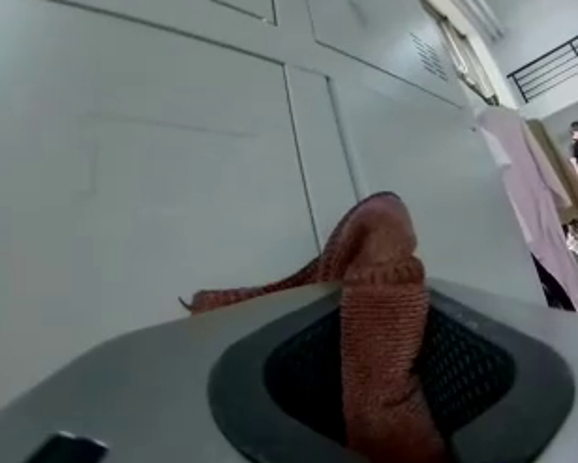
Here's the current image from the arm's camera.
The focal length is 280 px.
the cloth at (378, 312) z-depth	9 cm
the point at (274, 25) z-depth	14 cm
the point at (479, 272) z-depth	19 cm
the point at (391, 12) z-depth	25 cm
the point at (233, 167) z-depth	11 cm
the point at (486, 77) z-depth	318 cm
